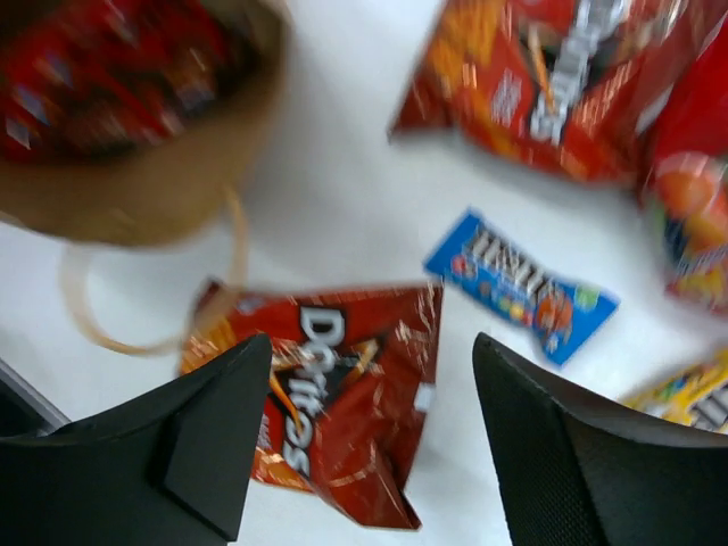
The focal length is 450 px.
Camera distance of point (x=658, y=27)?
Roughly 30.4 cm from the viewpoint.

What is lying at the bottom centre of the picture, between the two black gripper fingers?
It is a red bag of Doritos chips.

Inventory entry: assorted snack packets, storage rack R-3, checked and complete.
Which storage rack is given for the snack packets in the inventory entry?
The storage rack given is R-3.

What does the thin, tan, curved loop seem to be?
It seems to be the handle of the tan container.

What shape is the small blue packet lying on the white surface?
It is a narrow rectangle.

